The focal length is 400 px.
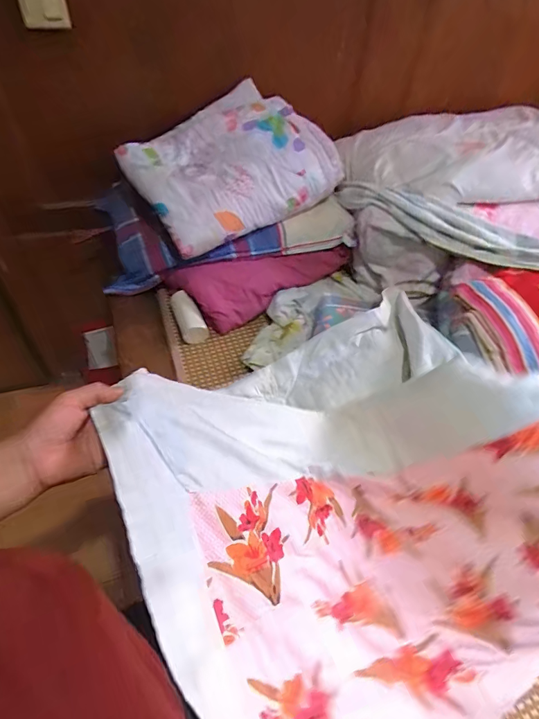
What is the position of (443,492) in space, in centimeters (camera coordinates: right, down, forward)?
(27.1, 20.8, 63.0)

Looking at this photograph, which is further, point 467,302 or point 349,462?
point 467,302

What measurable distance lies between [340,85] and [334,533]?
1225 millimetres

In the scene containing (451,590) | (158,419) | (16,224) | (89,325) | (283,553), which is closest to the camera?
(158,419)

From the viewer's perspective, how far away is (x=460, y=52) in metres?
1.183

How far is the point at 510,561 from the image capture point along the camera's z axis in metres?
0.602

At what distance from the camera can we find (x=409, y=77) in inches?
47.15

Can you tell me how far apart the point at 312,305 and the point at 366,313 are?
7.54 inches

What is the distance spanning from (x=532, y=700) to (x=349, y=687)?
0.906 ft

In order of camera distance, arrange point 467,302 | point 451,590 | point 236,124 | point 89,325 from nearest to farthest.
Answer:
point 451,590 → point 467,302 → point 236,124 → point 89,325

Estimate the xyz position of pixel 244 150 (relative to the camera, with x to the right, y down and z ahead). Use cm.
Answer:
(-6.0, -49.3, 95.3)

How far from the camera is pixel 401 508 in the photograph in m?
0.652

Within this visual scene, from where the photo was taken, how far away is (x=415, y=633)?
58.7 cm

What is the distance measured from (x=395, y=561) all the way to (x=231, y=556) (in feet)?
1.016

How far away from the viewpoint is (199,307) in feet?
3.026

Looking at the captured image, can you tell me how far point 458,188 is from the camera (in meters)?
0.943

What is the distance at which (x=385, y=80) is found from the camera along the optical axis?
119.7cm

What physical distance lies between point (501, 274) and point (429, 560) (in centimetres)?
53.9

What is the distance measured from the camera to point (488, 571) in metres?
0.607

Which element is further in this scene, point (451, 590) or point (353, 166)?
point (353, 166)

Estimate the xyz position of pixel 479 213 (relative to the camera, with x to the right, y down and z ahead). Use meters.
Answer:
(0.475, -0.331, 0.915)

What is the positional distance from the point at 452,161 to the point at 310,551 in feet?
2.890

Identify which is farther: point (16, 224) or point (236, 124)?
point (16, 224)
